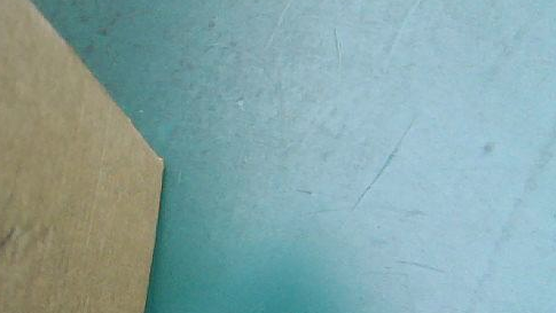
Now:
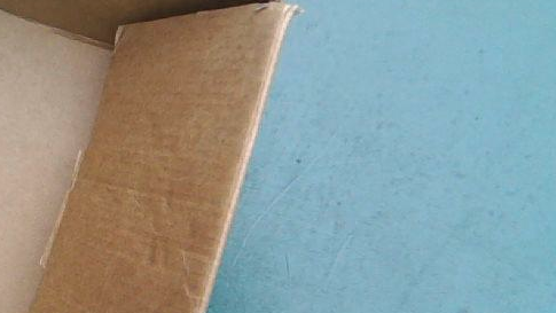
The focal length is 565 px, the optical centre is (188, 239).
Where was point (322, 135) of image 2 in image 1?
out of view
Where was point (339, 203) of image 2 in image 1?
out of view
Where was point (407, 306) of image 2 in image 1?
[497, 83]
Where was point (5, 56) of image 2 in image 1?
out of view
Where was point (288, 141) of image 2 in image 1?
out of view
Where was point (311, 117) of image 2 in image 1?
out of view
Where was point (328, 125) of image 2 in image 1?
out of view
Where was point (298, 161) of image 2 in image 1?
out of view
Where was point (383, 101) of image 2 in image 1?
out of view
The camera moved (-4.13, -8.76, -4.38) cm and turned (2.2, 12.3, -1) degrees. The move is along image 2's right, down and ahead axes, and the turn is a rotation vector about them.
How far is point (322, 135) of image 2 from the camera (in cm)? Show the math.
In image 1: out of view, so can't triangulate
Depth by eye ≈ 30.2 cm
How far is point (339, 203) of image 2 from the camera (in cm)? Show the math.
In image 1: out of view, so can't triangulate
Depth by eye ≈ 30.0 cm
